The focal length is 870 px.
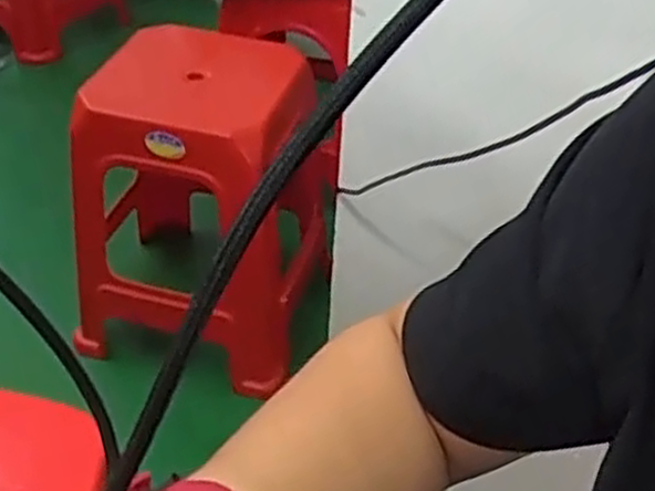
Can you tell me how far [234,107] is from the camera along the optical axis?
1.304 metres

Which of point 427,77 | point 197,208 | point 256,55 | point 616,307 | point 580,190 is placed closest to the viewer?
point 616,307

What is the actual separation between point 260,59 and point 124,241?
49.0 cm

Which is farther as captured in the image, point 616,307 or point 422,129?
point 422,129

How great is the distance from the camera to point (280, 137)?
1354 mm

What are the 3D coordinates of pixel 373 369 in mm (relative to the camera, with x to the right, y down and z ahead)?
(22, 59, 408)

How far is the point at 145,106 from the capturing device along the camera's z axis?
128.3 cm

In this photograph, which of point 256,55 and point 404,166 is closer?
point 404,166

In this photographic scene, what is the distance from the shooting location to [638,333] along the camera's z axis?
0.954 feet

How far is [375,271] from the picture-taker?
4.081 ft

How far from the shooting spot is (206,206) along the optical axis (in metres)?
1.781

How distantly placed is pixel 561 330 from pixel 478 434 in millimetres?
90

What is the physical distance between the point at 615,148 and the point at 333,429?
0.160 meters

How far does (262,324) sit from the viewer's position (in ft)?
5.026

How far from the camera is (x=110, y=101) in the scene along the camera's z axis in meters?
1.294

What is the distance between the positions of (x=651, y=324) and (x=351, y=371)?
0.158 m

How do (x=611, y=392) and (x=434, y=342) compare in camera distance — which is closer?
(x=611, y=392)

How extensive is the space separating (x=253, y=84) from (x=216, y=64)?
69 mm

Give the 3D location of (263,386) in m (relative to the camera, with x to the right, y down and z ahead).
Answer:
(-0.114, 0.254, 1.537)

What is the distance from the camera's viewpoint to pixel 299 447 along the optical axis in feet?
1.162

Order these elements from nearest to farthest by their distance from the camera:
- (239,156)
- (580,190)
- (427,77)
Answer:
(580,190)
(427,77)
(239,156)

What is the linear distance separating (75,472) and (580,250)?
592 mm

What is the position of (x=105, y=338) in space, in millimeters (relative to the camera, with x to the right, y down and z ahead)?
(-414, 174, 1594)
